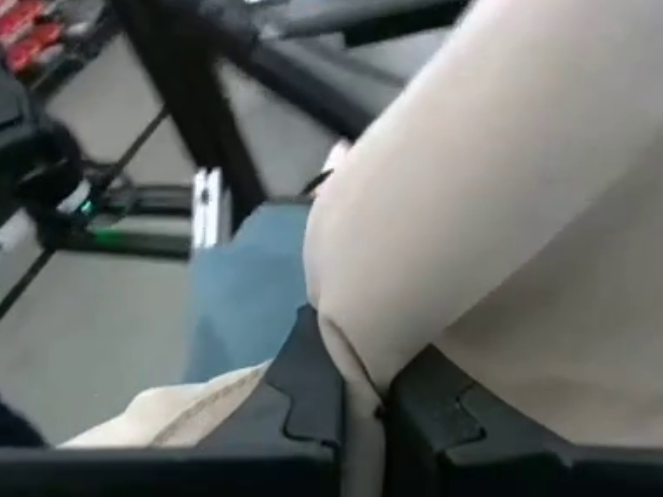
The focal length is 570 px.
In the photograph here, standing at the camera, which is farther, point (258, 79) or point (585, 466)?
point (258, 79)

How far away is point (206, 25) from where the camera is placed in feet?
1.011

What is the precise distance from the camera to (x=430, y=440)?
0.205ft

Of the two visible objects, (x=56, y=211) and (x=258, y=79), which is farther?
(x=56, y=211)

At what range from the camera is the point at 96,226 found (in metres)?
0.543

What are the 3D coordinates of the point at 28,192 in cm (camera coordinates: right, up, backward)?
(-28.4, 5.3, -51.1)

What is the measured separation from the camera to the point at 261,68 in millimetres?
313

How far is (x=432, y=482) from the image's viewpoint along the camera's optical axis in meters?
0.063

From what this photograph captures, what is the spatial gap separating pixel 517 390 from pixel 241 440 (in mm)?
72

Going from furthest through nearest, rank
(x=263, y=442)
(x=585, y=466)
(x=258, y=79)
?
(x=258, y=79)
(x=263, y=442)
(x=585, y=466)

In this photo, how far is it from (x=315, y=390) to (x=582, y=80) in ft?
0.214

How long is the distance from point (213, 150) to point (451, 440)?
34.9 centimetres

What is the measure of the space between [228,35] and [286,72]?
0.126 feet

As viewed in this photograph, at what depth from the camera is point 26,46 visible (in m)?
2.520

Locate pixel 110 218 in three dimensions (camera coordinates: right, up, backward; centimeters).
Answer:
(-22.0, 3.0, -54.9)

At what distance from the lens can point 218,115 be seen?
372 mm

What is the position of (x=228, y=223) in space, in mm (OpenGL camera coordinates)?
(-74, 18, -402)

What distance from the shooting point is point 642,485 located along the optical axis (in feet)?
0.118

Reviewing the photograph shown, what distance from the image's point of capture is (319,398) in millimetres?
69

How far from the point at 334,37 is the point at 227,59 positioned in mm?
396

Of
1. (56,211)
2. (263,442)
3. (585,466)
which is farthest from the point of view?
(56,211)
